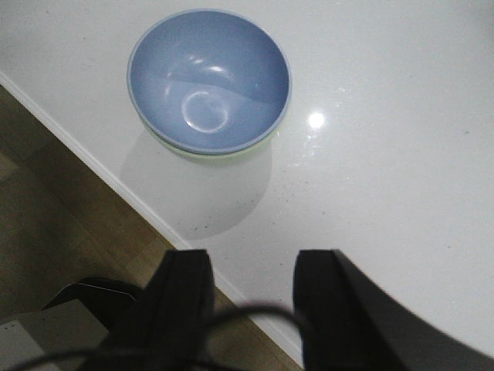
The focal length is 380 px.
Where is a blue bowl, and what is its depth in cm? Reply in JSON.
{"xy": [208, 76], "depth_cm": 37.5}
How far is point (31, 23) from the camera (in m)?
0.429
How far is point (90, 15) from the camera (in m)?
0.435
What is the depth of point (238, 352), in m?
0.952
